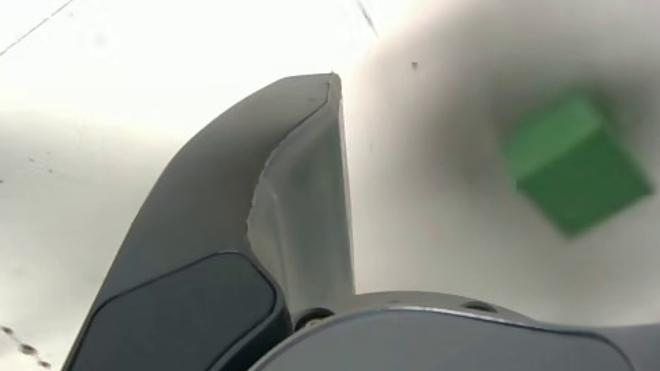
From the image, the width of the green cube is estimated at 4.1 centimeters.
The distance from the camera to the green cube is 21.2 centimeters.
